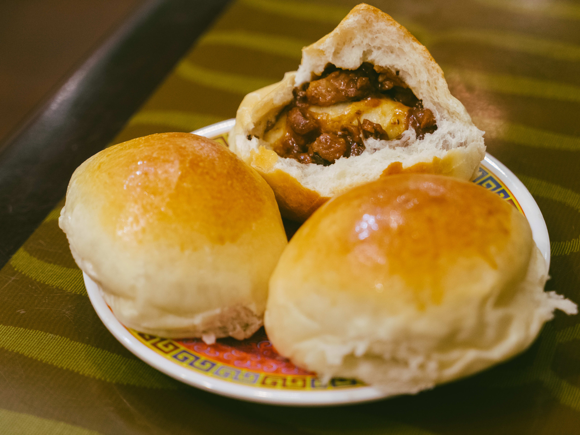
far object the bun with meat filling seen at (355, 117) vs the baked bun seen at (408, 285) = bun with meat filling
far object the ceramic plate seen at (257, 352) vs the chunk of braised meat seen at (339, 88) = chunk of braised meat
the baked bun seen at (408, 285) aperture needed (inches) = 3.3
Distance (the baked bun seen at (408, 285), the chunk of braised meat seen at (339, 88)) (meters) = 0.111
